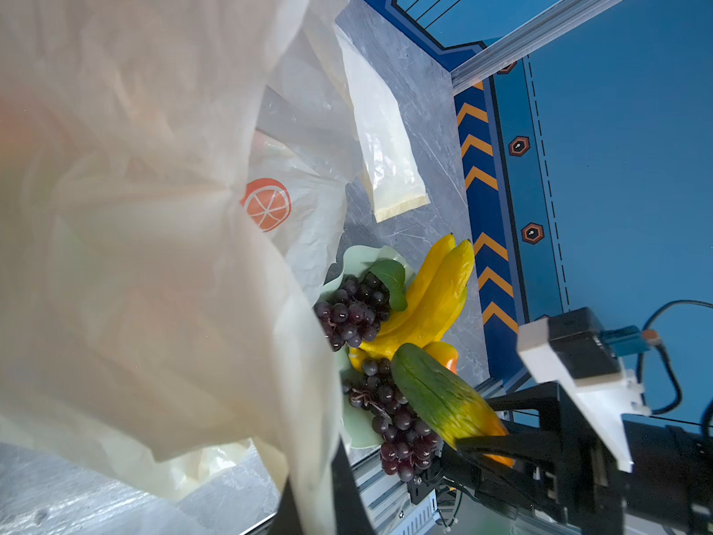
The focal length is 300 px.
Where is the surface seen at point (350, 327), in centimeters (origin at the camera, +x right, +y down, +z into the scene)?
(-0.8, 5.7, 30.9)

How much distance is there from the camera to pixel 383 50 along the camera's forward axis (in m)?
0.57

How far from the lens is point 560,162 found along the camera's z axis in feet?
2.31

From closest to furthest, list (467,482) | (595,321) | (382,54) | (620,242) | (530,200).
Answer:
(595,321) < (467,482) < (382,54) < (620,242) < (530,200)

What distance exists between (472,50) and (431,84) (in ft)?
0.55

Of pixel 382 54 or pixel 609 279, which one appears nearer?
pixel 382 54

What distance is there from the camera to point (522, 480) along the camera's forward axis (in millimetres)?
258

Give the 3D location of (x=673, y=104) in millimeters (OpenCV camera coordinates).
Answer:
(552, -269, 598)

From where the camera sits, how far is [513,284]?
769 millimetres

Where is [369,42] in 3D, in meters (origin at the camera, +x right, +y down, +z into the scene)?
(0.020, -0.382, 0.544)

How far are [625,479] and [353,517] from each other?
0.824 feet

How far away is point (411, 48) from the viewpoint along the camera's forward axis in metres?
0.65

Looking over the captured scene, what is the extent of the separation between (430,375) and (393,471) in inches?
5.22

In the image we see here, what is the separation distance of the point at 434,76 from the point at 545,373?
69.4 centimetres

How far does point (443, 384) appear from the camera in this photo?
0.937 ft

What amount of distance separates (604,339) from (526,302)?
0.60m

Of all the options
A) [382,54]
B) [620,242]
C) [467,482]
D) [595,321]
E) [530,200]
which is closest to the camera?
[595,321]

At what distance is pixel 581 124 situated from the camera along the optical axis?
68.1 centimetres

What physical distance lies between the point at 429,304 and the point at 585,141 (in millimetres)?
550

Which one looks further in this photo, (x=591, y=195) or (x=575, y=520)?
(x=591, y=195)

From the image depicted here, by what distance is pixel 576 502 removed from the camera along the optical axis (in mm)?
230

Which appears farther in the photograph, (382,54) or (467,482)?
(382,54)

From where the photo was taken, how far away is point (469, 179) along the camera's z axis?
32.88 inches
